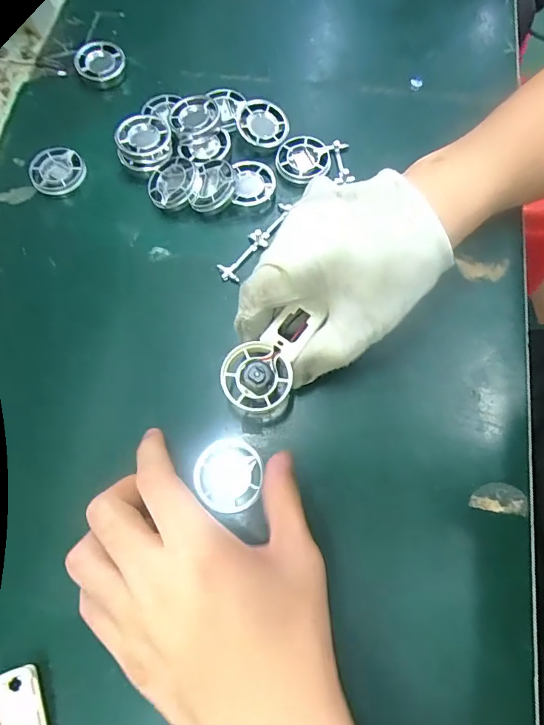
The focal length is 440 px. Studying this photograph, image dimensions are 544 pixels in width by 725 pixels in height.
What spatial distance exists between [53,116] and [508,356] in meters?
0.388

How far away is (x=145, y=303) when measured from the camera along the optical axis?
298 millimetres

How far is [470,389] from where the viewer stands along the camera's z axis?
27.1cm

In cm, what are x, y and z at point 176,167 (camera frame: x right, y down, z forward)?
(-6.7, -13.7, 31.1)

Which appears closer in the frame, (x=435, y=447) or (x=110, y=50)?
(x=435, y=447)

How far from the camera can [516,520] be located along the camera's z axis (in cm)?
24.2

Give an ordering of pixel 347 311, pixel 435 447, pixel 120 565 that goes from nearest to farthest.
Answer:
pixel 120 565 → pixel 347 311 → pixel 435 447

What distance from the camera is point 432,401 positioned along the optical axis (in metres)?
0.270

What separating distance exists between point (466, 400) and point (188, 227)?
8.64 inches

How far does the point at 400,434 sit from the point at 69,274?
243 millimetres

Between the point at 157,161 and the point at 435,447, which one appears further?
the point at 157,161

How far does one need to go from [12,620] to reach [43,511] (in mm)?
55

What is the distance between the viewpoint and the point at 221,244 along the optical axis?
306 mm

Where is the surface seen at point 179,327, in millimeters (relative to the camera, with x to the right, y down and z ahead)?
(-61, -23, 293)

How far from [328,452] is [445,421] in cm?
7.3

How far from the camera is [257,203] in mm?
308

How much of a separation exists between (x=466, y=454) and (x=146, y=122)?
1.030 ft

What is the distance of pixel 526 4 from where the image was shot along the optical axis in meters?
0.438

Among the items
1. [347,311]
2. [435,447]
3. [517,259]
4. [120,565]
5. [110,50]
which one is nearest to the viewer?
[120,565]

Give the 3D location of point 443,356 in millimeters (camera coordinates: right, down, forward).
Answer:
(108, -3, 277)

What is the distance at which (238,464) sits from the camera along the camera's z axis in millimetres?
247

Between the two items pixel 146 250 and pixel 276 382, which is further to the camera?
pixel 146 250

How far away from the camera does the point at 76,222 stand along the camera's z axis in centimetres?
31.6
